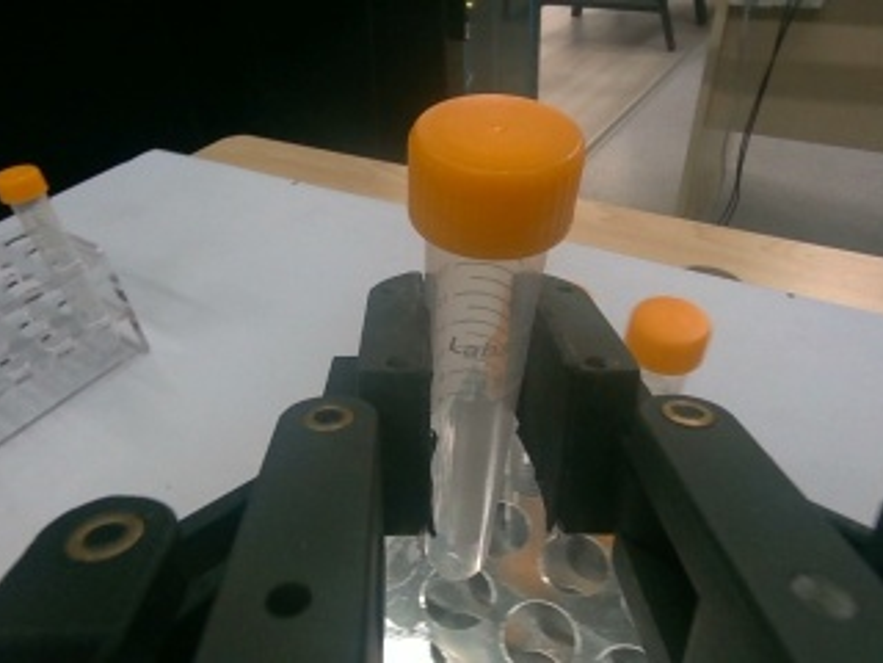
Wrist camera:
From the image, the width of the orange cap located at x=669, y=332 is estimated at 2.0 centimeters.
